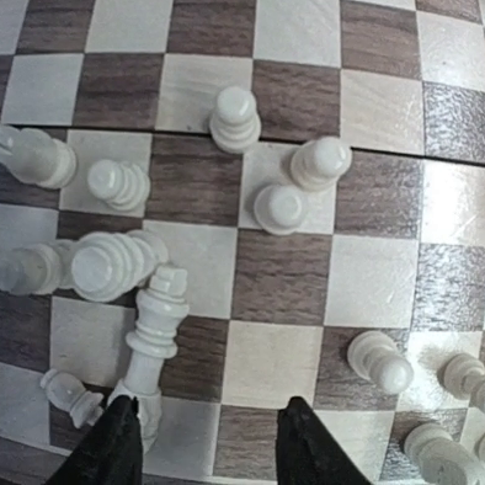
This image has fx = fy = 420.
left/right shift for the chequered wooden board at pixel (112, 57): 3 centimeters to the left
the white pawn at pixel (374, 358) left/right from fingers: 5 centimeters to the right
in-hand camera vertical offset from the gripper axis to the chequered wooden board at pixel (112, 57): 8 centimeters up
